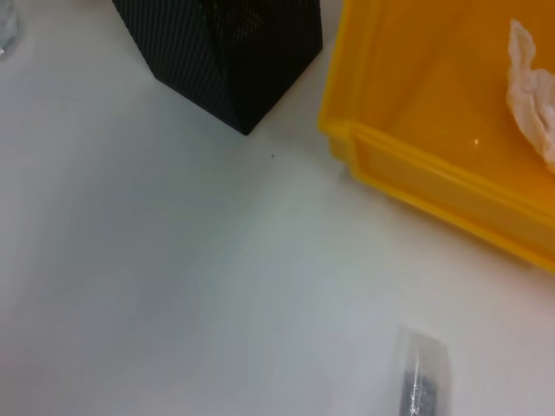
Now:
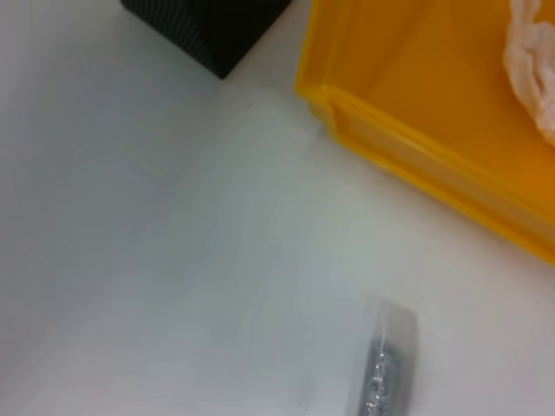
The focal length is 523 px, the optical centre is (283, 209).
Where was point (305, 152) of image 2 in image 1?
[327, 196]
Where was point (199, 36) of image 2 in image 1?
[228, 92]
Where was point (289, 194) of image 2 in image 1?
[314, 234]
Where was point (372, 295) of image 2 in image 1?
[402, 327]
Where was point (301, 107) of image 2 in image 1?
[321, 156]
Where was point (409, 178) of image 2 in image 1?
[430, 208]
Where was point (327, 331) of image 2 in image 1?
[359, 366]
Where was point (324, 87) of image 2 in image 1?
[346, 122]
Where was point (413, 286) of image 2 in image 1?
[442, 317]
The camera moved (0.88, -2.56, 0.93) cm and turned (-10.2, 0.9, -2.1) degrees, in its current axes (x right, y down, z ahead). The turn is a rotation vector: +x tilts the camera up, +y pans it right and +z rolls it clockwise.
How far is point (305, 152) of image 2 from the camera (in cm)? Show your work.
Match in image 1: (327, 196)
Lens distortion: small
With the camera's turn undone = (327, 196) rotated by (10.2, -0.9, 2.1) degrees = (322, 103)
Shift in y = 103 - 152 = -49 px
Pixels from centre = 103 - 209 = -106 px
Depth = (focal length * move down - pixels from centre * move ahead) / shift = (523 * (-2.56) - (-106) * 0.93) / (-49) = (-1338.88 - (-98.58)) / (-49) = -1240.3 / (-49) = 25.3 cm
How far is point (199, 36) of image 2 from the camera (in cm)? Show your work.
Match in image 1: (228, 92)
Lens distortion: small
With the camera's turn undone = (228, 92) rotated by (10.2, -0.9, 2.1) degrees = (223, -14)
Shift in y = -14 - 36 = -50 px
Pixels from centre = -14 - 209 = -223 px
Depth = (focal length * move down - pixels from centre * move ahead) / shift = (523 * (-2.56) - (-223) * 0.93) / (-50) = (-1338.88 - (-207.39)) / (-50) = -1131.49 / (-50) = 22.6 cm
